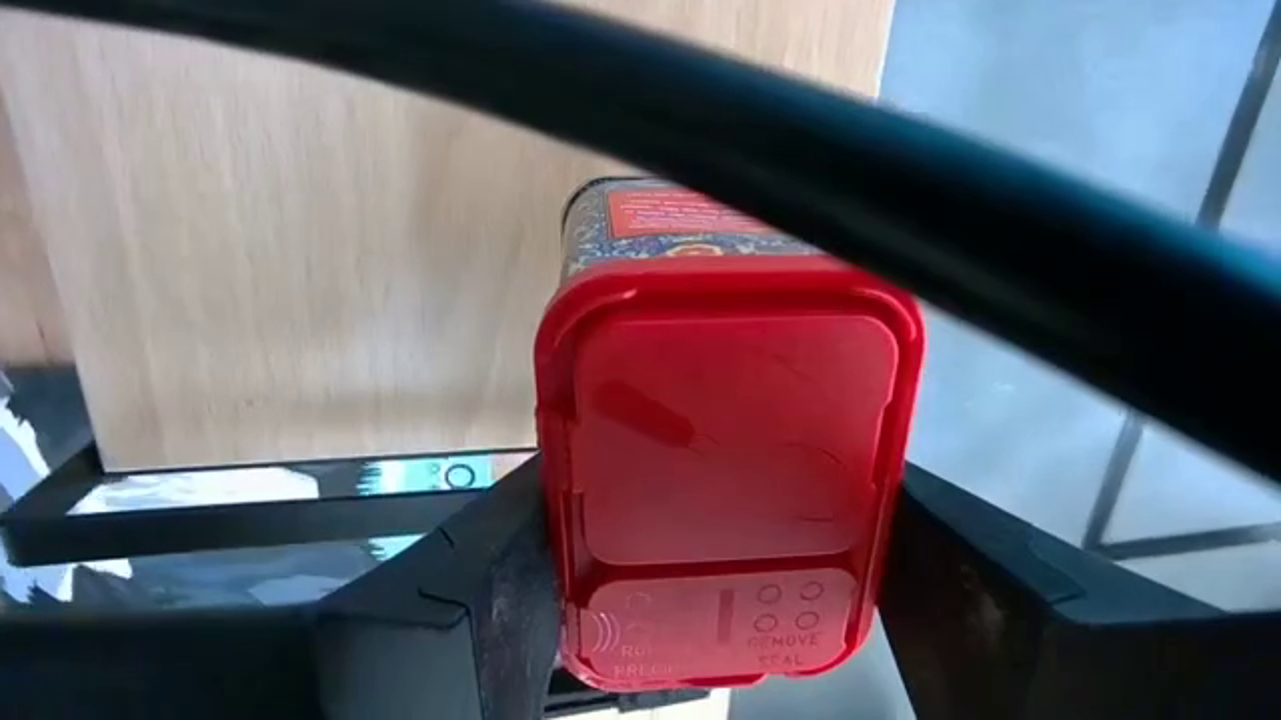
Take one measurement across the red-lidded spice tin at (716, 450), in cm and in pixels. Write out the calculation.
Actual size ~ 4.6 cm
Edge pixels: (537, 419), (898, 482)
Size in pixels = sqrt((898 - 537)**2 + (482 - 419)**2) = 366 px
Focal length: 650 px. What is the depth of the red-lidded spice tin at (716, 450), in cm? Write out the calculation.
Distance from the camera = focal length * actual size / size in pixels = 650 * 4.6 / 366 = 8.2 cm
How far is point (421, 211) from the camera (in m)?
0.16
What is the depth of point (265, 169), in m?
0.15
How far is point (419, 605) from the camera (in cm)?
5.8
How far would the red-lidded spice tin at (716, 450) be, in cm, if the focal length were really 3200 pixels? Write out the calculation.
Distance from the camera = focal length * actual size / size in pixels = 3200 * 4.6 / 366 = 40.2 cm
